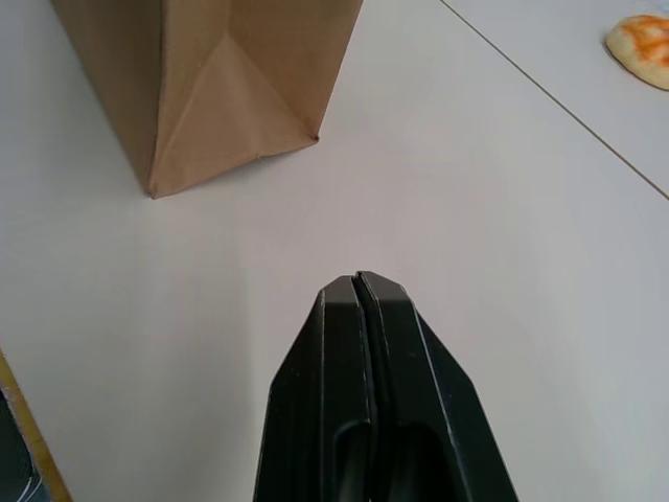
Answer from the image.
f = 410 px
What's the camera depth reading for the point at <284, 139>?
[1] 211 mm
[2] 666 mm
[3] 1183 mm
[4] 375 mm
1

Tell me how far it is between the point at <651, 33> and the point at <369, 383>.
[1] 473 mm
[2] 790 mm
1

how far away is the point at <225, 334> from the camera in this shot
[1] 322 mm
[2] 113 mm
[3] 227 mm
[4] 161 mm
4

What's the spatial distance between the point at <236, 149> and the point at <287, 104>?
[1] 7 mm
[2] 12 mm
[3] 39 mm
[4] 22 mm
3

What's the camera depth reading for the point at <287, 104>?
[1] 213 mm
[2] 327 mm
1

How distant is the point at <225, 334> from the point at <85, 96>?
[1] 76 mm
[2] 141 mm
[3] 261 mm
2

